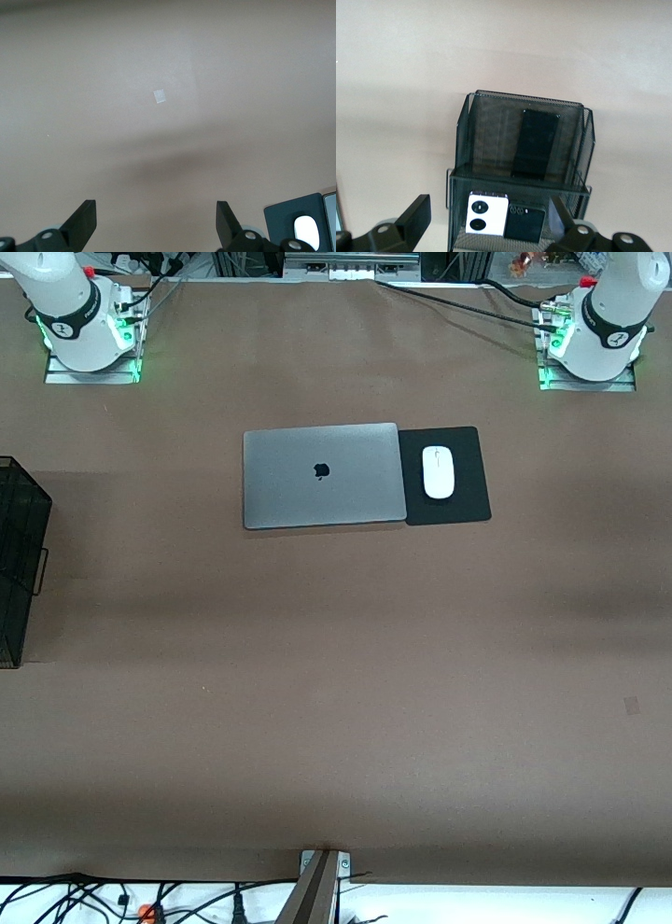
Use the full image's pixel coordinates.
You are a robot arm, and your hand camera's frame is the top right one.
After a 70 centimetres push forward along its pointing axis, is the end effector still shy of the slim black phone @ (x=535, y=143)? nope
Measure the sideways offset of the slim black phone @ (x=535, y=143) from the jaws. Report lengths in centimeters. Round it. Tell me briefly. For the slim black phone @ (x=535, y=143): 9 centimetres right.
